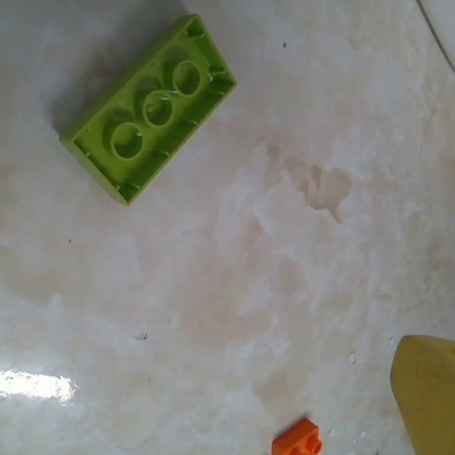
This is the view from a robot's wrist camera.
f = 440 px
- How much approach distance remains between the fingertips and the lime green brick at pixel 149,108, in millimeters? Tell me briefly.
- Approximately 82mm.
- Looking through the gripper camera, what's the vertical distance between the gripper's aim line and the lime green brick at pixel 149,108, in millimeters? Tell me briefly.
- Moving 31mm up aligns it.
